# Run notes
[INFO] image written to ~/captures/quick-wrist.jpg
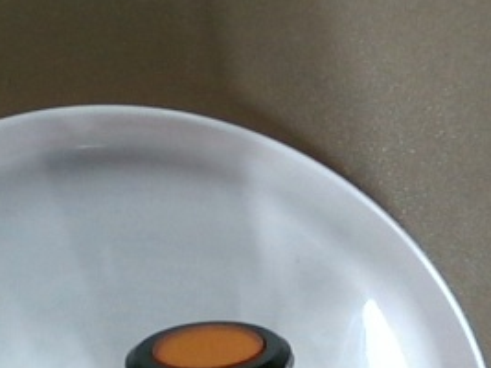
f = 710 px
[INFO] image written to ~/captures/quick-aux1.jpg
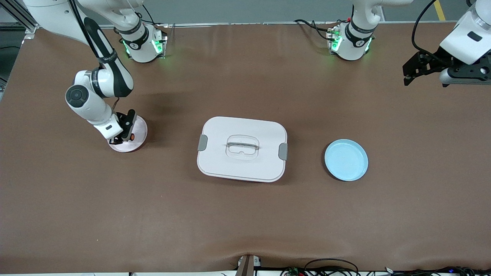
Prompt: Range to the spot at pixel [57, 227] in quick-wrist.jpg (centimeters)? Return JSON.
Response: {"answer_cm": 17.8}

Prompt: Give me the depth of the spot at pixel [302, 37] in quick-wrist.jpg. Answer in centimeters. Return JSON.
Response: {"answer_cm": 17.3}

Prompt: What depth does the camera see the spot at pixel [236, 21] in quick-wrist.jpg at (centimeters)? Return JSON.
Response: {"answer_cm": 17.2}

